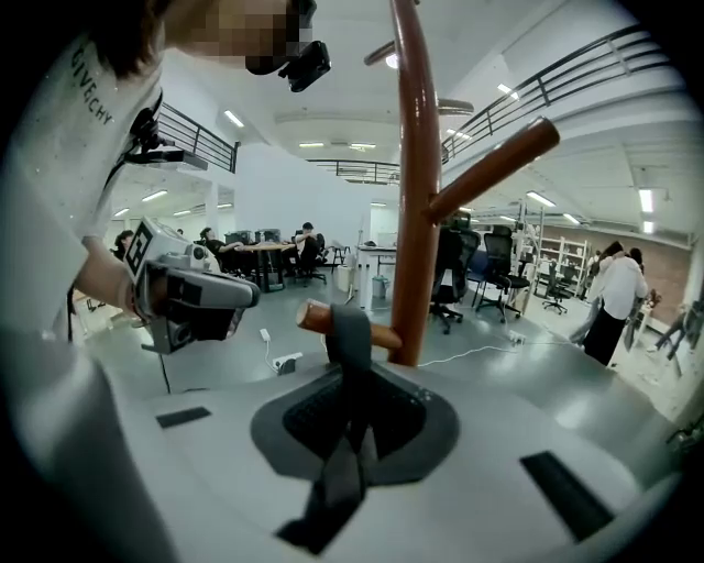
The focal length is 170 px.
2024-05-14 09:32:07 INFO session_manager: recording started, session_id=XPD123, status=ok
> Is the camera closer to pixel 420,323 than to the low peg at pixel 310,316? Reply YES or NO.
NO.
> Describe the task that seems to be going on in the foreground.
Someone seems to be using hand-held grippers to work at a wooden stand with pegs.
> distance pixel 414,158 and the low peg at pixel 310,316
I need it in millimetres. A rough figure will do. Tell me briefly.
About 147 millimeters, straight-line.
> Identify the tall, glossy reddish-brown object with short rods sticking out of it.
It is a wooden stand with pegs, like a small rack for hanging things.
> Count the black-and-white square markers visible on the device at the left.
One marker
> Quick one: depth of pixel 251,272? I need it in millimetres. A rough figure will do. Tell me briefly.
Its depth is about 2971 millimeters.
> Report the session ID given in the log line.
XPD123
